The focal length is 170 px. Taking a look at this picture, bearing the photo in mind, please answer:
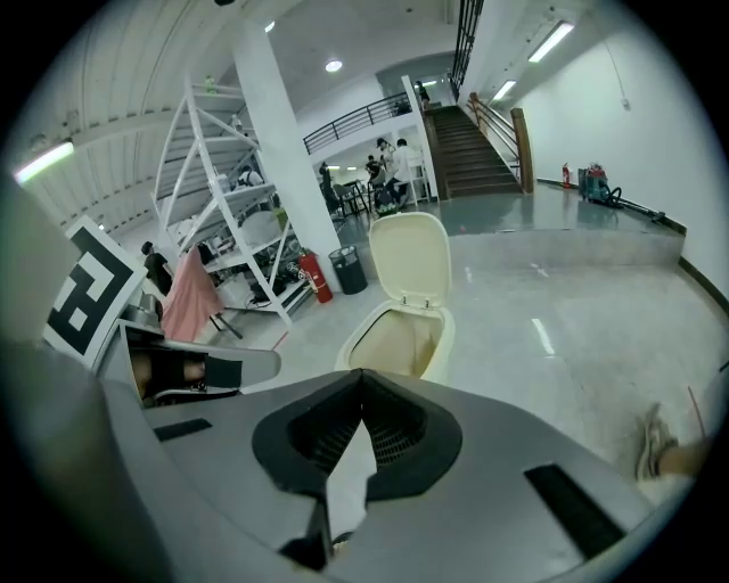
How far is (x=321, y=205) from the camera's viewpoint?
127.3 cm

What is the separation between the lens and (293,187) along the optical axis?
108.6 cm

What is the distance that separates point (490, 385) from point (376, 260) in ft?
2.016

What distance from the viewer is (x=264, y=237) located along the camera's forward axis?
3.589ft

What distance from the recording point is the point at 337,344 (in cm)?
93.4

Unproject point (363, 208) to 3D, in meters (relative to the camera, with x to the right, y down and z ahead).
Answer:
(-0.035, -1.845, 3.857)

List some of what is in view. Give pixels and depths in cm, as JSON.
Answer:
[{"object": "bin", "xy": [368, 331], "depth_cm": 43.6}]

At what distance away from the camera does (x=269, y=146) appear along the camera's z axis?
3.009 feet

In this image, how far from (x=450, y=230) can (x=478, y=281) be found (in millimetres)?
428

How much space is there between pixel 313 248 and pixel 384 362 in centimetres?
103.4

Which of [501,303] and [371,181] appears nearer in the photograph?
[501,303]

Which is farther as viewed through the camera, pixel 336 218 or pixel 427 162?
pixel 336 218

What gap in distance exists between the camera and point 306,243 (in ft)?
4.193

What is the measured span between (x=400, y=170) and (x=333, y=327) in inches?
102.25

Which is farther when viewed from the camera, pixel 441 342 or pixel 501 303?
pixel 501 303

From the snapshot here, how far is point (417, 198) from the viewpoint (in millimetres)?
2639

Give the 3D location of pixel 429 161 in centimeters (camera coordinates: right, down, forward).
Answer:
(96.9, -189.2, 215.9)

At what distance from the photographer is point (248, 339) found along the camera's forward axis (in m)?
1.200
